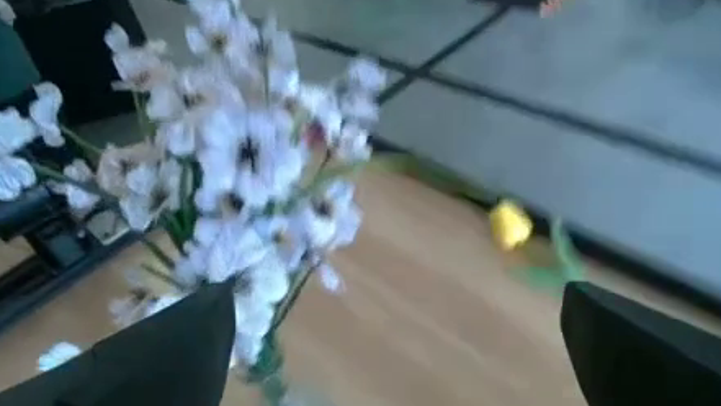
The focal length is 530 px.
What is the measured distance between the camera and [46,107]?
25.2 centimetres

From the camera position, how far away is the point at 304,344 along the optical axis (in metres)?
0.52

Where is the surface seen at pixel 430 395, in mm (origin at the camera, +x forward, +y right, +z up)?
(461, 61, -168)

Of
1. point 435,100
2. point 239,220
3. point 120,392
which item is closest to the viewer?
point 120,392

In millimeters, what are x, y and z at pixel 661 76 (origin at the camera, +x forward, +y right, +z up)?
(2127, 1187, 500)

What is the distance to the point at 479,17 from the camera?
108.92 inches

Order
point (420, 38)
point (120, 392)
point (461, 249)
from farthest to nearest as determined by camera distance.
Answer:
point (420, 38)
point (461, 249)
point (120, 392)

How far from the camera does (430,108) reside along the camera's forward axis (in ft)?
7.40

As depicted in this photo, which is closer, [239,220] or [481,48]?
[239,220]

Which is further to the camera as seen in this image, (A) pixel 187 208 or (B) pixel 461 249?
(B) pixel 461 249

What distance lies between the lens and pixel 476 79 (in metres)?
2.36

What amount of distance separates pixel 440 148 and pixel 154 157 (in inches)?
74.30

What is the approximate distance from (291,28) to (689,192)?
224.1cm

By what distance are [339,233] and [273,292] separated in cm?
3.8

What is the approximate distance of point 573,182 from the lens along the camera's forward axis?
180.2 centimetres

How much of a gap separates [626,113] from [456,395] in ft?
6.10

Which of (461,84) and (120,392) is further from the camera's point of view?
(461,84)

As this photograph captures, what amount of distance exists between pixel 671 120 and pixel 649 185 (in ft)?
1.21

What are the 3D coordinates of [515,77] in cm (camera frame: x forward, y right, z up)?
(230.9, 66.4, 53.6)

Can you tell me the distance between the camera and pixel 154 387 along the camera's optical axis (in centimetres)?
6.7

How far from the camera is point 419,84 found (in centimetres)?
241.0

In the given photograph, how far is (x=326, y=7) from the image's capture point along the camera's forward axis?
127.13 inches

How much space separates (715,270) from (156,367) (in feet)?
5.65
